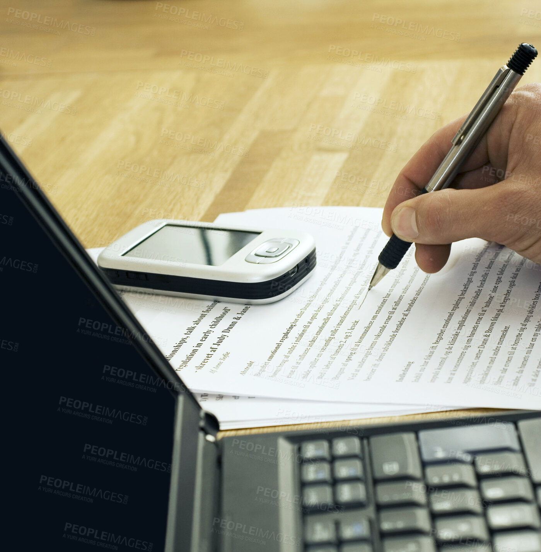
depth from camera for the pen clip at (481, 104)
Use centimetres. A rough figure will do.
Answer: Around 47 centimeters
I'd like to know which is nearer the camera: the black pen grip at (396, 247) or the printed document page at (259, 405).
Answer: The printed document page
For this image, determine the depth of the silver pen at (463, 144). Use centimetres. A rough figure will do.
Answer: Around 47 centimeters
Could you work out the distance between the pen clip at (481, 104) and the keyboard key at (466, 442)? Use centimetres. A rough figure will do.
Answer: Around 19 centimeters
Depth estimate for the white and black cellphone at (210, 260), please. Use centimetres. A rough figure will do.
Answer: Around 46 centimeters
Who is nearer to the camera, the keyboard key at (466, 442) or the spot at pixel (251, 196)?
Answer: The keyboard key at (466, 442)
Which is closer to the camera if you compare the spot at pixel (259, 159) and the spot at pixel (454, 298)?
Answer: The spot at pixel (454, 298)
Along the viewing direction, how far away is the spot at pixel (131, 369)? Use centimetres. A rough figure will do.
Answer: Around 34 centimeters
